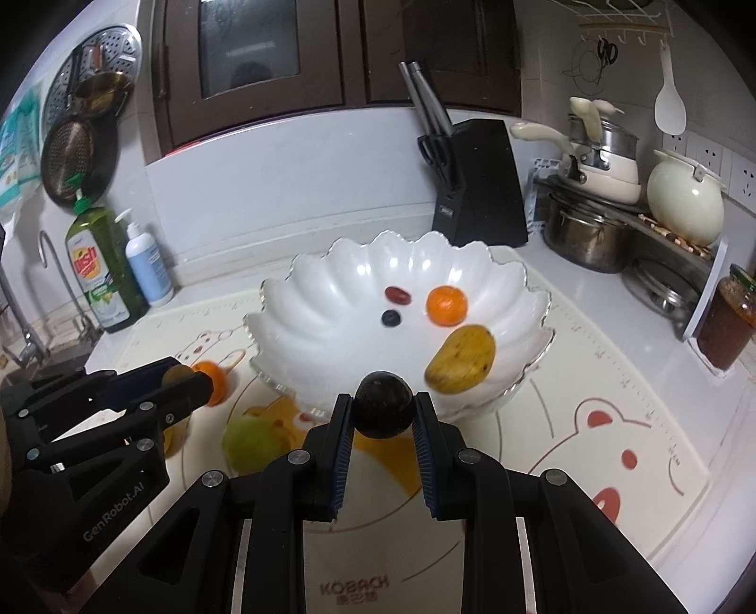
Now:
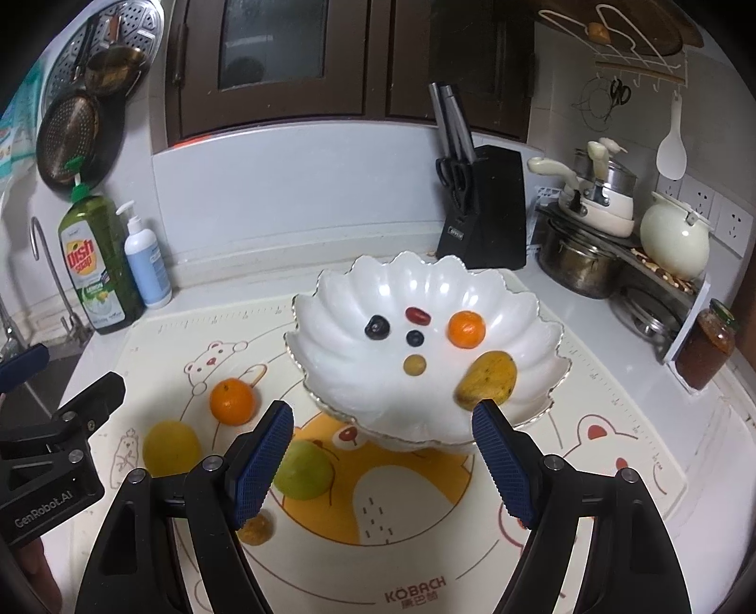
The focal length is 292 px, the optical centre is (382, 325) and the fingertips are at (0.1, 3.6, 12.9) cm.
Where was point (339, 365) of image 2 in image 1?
[306, 347]
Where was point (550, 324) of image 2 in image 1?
[537, 294]
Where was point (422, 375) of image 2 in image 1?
[393, 355]
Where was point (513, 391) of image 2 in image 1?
[490, 369]
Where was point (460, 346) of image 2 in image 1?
[439, 324]
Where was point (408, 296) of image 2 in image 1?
[388, 275]
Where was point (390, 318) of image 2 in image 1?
[369, 299]
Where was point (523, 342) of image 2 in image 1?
[510, 316]
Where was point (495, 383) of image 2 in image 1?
[466, 359]
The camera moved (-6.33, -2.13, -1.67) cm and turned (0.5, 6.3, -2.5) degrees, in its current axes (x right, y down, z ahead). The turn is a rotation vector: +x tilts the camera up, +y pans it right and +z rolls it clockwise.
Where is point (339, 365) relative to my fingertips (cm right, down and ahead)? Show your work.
Match in image 1: (306, 347)
Lens distortion: small
With the camera's turn undone = (306, 347) rotated by (-0.5, -6.3, 2.5) degrees = (270, 346)
Shift in x = 270 − 339 = -69 px
Pixels from centre = 270 − 382 = -112 px
Depth = (focal length × move right − pixels from centre × move ahead) / shift = (292 × (-6.33) − (-112) × (-1.67)) / (-69) = (-1848.36 − 187.04) / (-69) = -2035.4 / (-69) = 29.5 cm
Right of the camera ≈ -4.4 cm
Down from the camera ≈ 4.2 cm
From the fingertips = (right, down, depth) − fingertips = (-4.4, 4.2, 29.5) − (0.1, 3.6, 12.9) = (-4.5, 0.6, 16.6) cm
Between the fingers? no
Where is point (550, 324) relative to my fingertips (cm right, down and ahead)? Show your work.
Match in image 1: (537, 294)
Lens distortion: too large to triangulate
Estimated depth ≈ 28.6 cm
Right of the camera ≈ 18.7 cm
Down from the camera ≈ 0.0 cm
From the fingertips = (right, down, depth) − fingertips = (18.7, 0.0, 28.6) − (0.1, 3.6, 12.9) = (18.6, -3.6, 15.7) cm
Between the fingers? no
